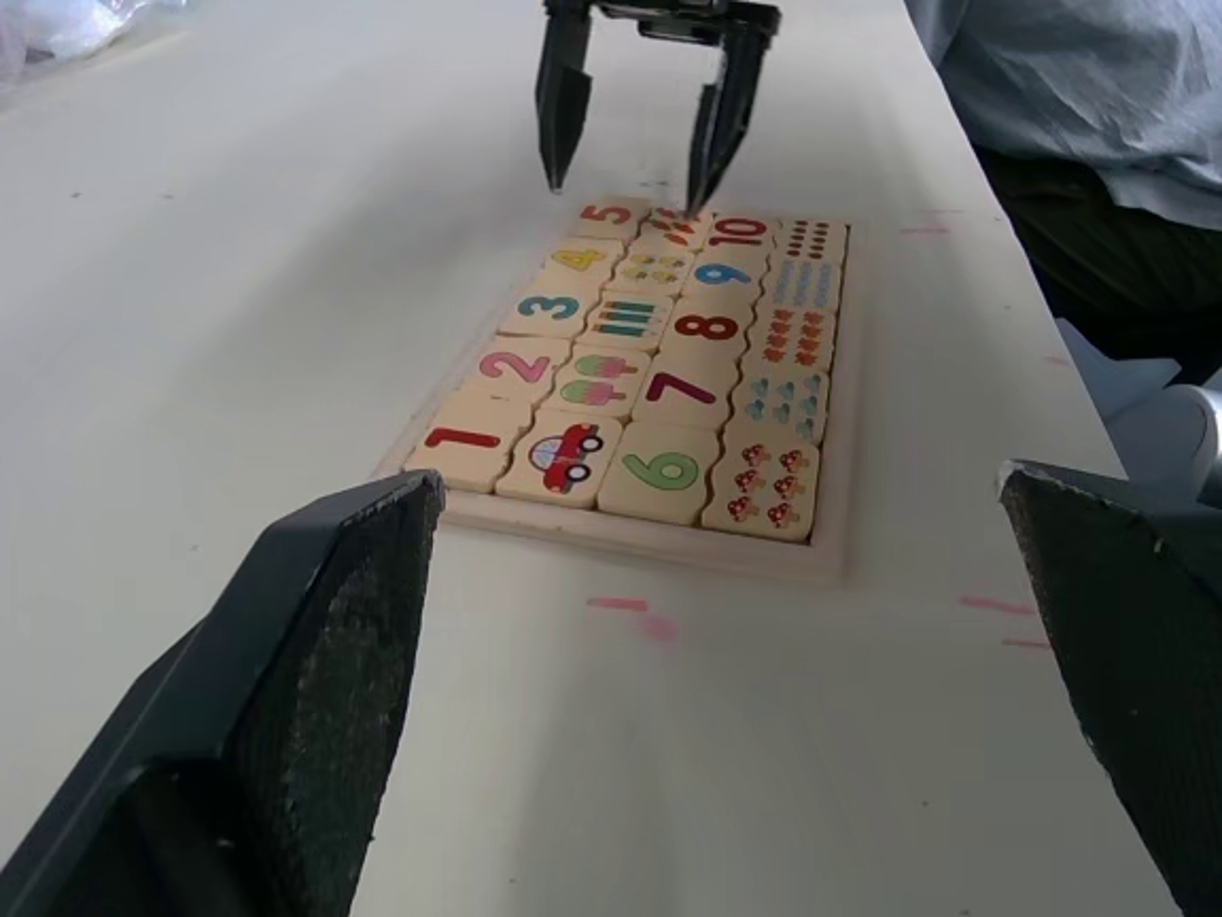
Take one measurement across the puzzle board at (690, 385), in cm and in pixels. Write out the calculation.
Actual size ≈ 12.7 cm
Edge pixels: (462, 358), (856, 405)
Apparent size = sqrt((856 - 462)^2 + (405 - 358)^2) = 397 px
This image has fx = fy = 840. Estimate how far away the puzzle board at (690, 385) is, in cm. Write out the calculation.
Distance from the camera = focal length * actual size / apparent size = 840 * 12.7 / 397 = 26.9 cm
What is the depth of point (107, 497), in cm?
22.7
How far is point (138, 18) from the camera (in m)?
0.589
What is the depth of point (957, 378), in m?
0.265
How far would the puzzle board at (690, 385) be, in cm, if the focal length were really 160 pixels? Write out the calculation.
Distance from the camera = focal length * actual size / apparent size = 160 * 12.7 / 397 = 5.1 cm
